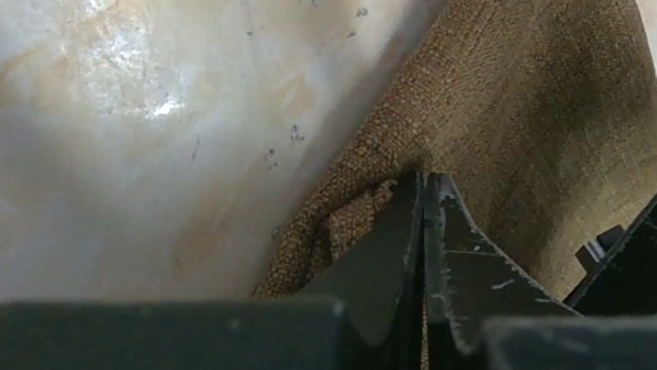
Identify whether the cloth at x=519, y=108 is left or right of the gripper in the image. right
if the hand moves 1.9 cm straight ahead, does it still fall short of the cloth at x=519, y=108
Write 1 for yes and 0 for no. 1
